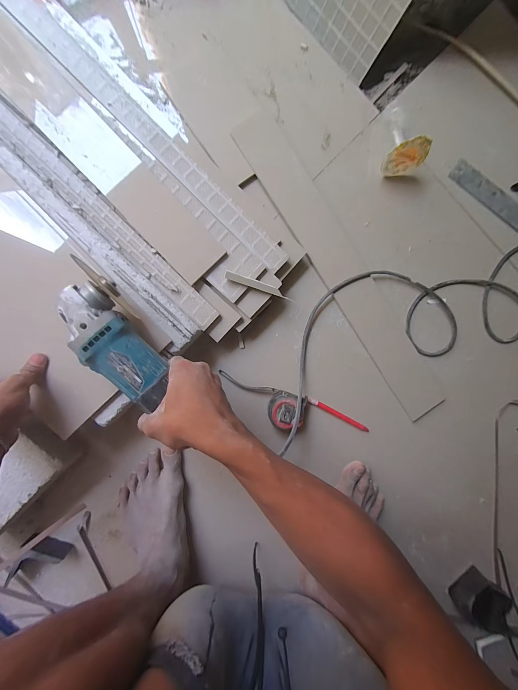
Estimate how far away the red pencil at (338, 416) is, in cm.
49.8
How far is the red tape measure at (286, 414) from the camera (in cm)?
47.5
